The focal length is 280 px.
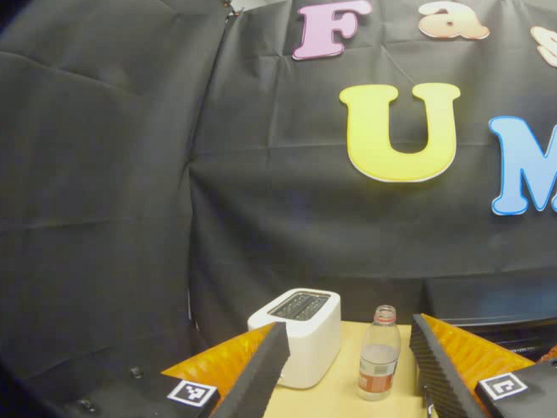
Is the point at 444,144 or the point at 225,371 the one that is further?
the point at 444,144

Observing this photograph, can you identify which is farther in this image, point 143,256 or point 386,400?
point 143,256

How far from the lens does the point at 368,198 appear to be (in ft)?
2.284

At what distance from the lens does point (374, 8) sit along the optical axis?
68.4 centimetres

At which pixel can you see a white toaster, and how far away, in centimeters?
(300,336), 39.7 centimeters

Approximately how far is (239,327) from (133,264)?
43.9 cm

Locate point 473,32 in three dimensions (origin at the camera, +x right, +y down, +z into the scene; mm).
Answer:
(619, -707, 549)

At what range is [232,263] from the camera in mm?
868

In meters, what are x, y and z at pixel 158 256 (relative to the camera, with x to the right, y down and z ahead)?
(-0.371, 0.159, 0.754)

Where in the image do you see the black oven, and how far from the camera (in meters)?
[516, 307], 0.293 meters

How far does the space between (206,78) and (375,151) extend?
28.39 inches

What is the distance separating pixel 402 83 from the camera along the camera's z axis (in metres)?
0.660

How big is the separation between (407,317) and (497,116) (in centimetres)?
72.5

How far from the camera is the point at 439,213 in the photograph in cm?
61.9

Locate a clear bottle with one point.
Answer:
(378, 353)

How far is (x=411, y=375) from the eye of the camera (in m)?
0.407

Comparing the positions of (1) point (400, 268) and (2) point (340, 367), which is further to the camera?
(1) point (400, 268)

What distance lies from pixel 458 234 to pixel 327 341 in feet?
1.522

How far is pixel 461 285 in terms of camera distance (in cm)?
45.5

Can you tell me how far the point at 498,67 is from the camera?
1.725 ft
